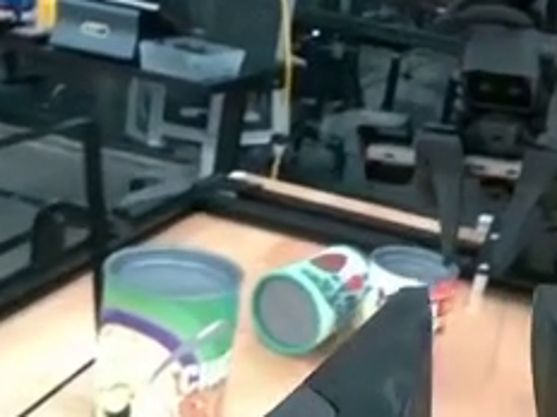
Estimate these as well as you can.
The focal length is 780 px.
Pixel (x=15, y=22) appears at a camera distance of 2.33 metres.
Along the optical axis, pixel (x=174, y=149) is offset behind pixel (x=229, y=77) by 0.94 metres.
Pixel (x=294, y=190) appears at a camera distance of 0.93 metres.
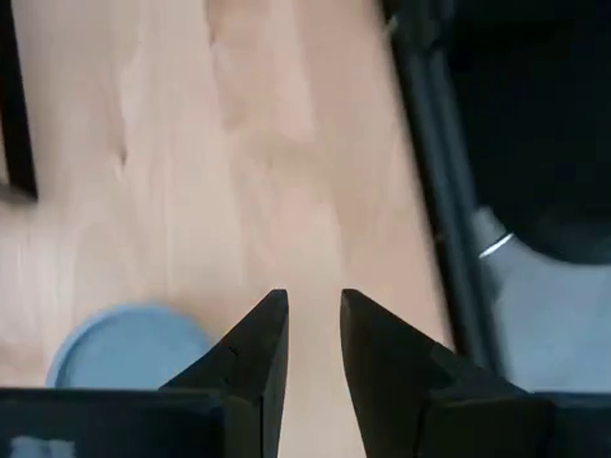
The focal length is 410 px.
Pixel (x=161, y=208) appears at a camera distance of 0.19 metres.
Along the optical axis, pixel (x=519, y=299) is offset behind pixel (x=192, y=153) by 0.04 metres.
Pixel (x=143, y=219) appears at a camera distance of 0.19 metres.
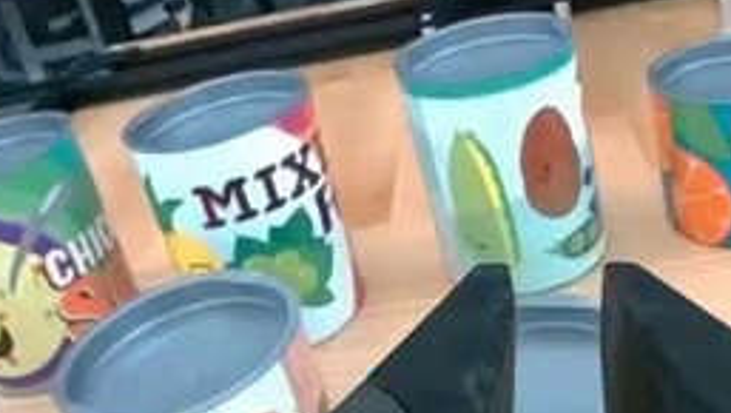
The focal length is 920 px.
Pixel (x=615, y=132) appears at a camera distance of 0.52 metres.
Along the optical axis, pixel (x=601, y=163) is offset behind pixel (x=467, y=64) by 0.17 metres.
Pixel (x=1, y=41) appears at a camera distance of 2.85 metres.
